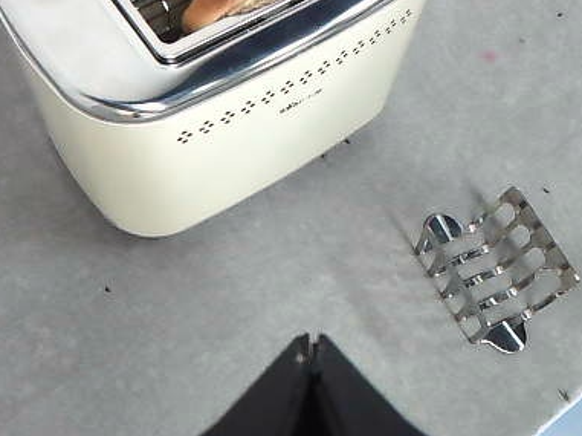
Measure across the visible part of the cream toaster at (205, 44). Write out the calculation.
Physical size ≈ 24.3 cm
Endpoints: (14, 44), (408, 44)
Size in pixels = 408 - 14 = 394 px
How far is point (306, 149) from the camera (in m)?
0.498
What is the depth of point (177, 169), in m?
0.402
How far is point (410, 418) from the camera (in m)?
0.476
